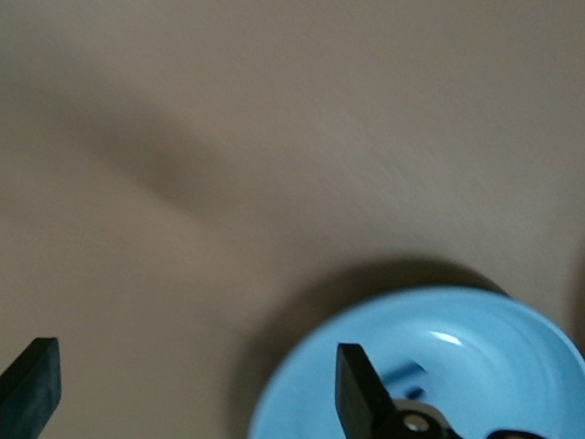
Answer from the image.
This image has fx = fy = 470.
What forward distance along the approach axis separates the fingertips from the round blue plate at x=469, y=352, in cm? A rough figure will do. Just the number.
10
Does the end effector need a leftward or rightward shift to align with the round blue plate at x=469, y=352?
right
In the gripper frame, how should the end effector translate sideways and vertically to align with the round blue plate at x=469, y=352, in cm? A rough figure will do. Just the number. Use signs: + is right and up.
(15, -4)
